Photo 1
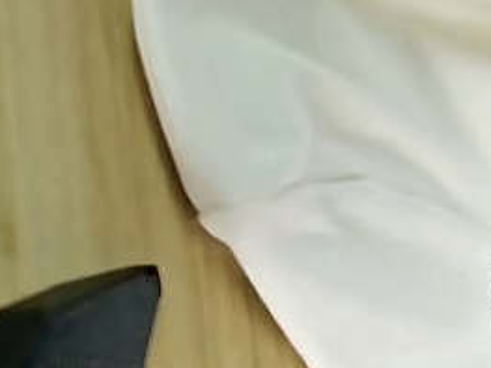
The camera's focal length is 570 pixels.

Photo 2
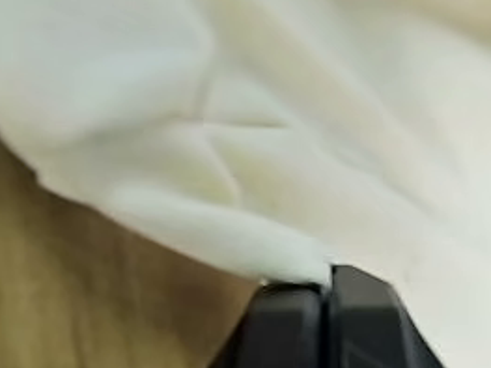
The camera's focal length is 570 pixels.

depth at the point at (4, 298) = 86 millimetres
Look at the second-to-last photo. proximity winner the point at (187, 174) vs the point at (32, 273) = the point at (32, 273)
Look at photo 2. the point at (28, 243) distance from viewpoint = 89 millimetres
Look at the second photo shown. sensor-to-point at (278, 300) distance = 73 millimetres
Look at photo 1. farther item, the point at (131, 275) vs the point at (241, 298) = the point at (241, 298)
